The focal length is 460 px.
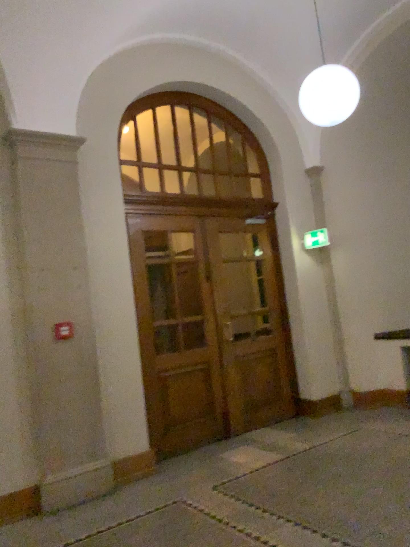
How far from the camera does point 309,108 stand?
12.5 feet

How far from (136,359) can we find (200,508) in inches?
62.1

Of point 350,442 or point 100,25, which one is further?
point 350,442

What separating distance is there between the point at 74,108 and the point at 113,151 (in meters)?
0.56

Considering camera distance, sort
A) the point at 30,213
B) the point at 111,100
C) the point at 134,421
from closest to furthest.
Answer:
the point at 30,213, the point at 134,421, the point at 111,100

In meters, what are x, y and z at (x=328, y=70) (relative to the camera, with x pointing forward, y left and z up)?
(3.81, -1.04, 1.64)

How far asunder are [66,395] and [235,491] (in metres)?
1.65

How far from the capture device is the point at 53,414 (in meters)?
3.94

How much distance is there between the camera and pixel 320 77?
3762 mm

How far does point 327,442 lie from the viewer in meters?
4.76

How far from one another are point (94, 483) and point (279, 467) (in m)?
1.66

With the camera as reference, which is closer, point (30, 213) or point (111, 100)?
point (30, 213)

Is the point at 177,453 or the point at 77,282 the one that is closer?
the point at 77,282

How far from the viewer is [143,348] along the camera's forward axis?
16.1ft

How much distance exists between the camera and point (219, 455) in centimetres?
472

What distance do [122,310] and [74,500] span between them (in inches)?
67.2

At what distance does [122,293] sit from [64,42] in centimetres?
238

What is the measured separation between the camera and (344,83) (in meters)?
3.76

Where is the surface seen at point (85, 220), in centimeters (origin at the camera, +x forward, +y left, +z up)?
(450, 117, 47)

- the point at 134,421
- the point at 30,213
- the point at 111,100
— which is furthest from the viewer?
the point at 111,100

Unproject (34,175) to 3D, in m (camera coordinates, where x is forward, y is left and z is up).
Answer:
(4.12, 1.53, 0.83)

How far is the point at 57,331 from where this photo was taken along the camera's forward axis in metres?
4.05

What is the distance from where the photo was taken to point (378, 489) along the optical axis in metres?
3.52
